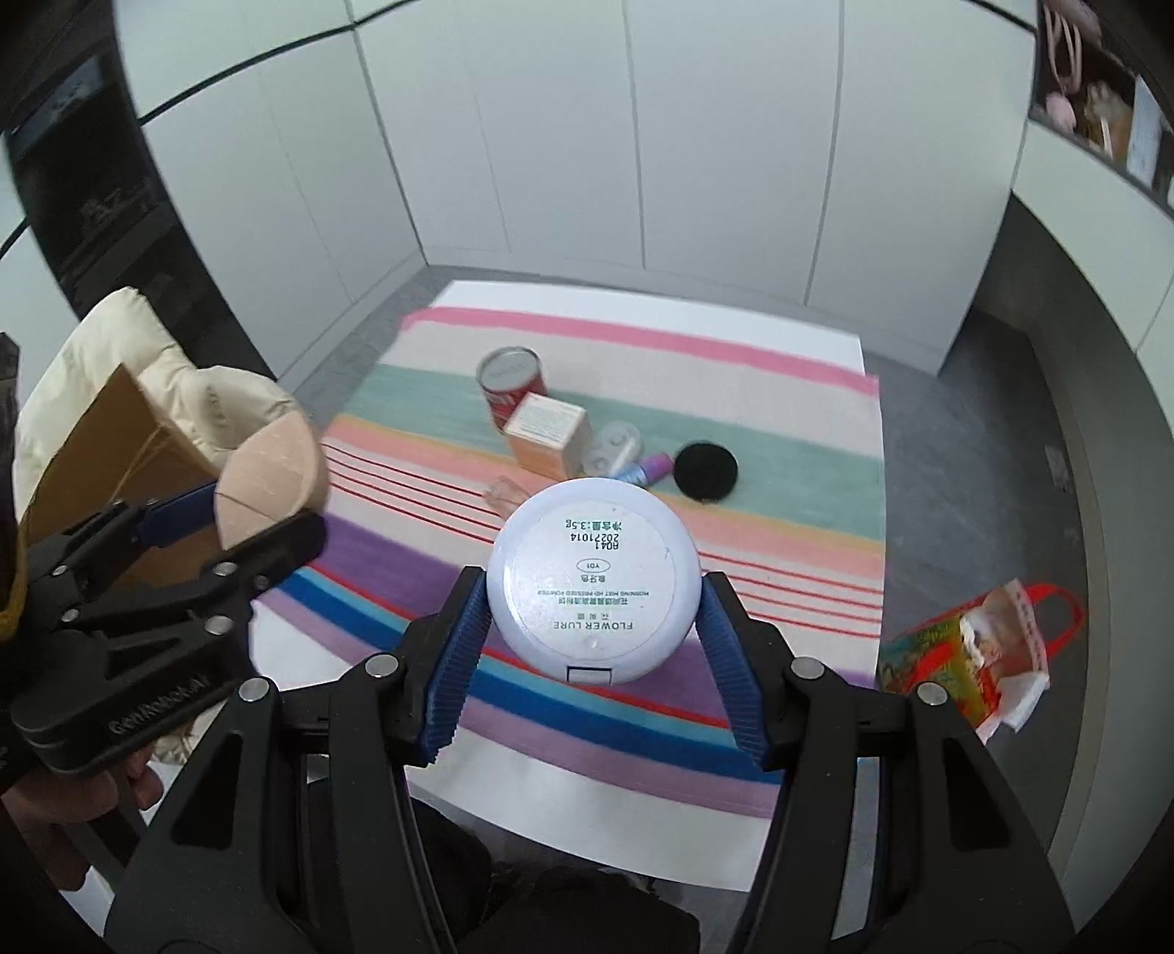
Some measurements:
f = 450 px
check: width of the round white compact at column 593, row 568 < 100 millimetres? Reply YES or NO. YES.
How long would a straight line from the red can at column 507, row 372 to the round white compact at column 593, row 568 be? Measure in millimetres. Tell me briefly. Around 295 millimetres.
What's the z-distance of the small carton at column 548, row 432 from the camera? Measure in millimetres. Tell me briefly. Maybe 342 millimetres.
